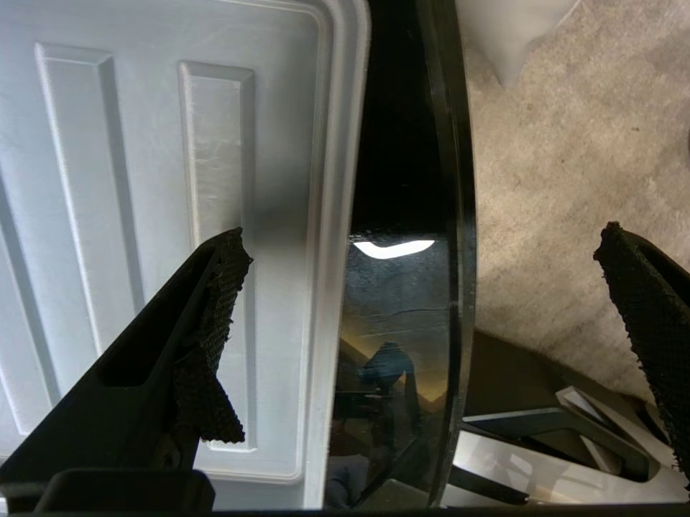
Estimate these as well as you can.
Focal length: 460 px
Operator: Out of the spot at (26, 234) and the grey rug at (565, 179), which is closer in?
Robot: The spot at (26, 234)
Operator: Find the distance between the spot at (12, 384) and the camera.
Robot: 15.6cm
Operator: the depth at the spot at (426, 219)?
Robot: 13.0cm
